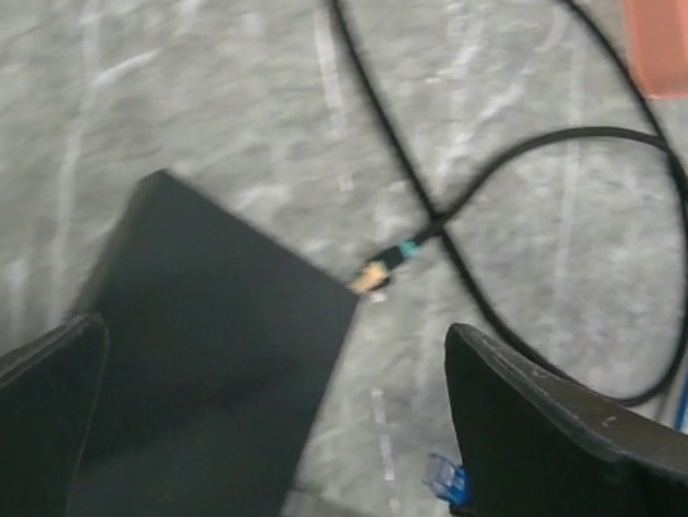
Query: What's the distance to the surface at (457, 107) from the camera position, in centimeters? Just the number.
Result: 34.1
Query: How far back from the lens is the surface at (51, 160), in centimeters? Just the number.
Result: 21.0
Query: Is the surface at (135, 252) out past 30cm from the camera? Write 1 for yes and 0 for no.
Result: 0
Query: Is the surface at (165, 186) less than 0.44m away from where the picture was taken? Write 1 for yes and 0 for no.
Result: 1
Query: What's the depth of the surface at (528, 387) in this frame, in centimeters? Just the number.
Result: 10.3
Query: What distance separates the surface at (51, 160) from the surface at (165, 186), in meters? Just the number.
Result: 0.043
